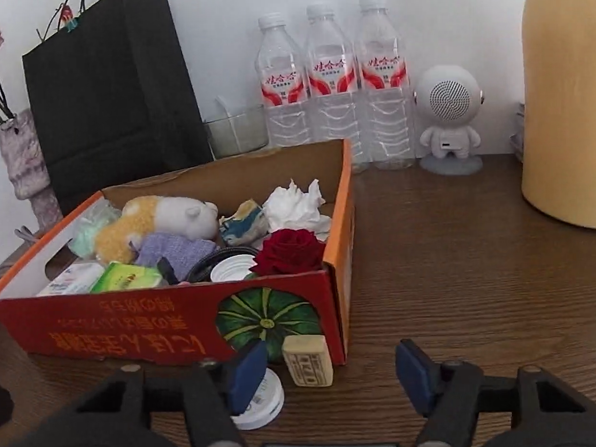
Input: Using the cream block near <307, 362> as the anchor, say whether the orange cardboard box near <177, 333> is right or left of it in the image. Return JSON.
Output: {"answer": "left"}
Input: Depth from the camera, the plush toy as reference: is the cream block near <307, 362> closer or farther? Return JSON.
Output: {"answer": "closer"}
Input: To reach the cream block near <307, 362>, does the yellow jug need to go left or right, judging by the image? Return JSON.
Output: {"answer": "left"}
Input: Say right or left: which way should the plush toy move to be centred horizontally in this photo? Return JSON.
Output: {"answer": "right"}
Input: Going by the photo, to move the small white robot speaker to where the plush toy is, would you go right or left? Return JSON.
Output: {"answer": "left"}
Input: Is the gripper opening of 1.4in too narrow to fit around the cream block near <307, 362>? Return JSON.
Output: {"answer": false}
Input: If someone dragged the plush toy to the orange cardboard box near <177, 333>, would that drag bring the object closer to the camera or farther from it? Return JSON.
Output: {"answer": "closer"}
